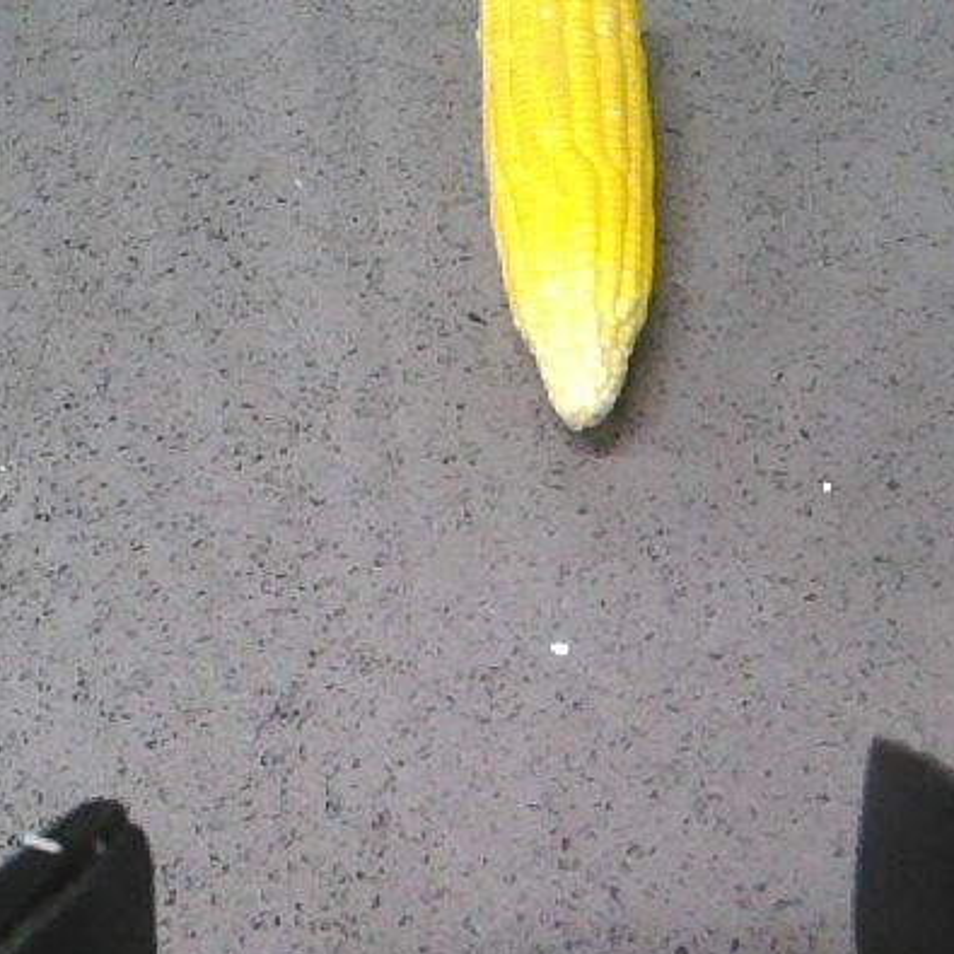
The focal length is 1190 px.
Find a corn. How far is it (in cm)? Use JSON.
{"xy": [571, 196], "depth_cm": 32.0}
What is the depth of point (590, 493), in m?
0.316
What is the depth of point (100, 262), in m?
0.361
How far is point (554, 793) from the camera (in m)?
0.271
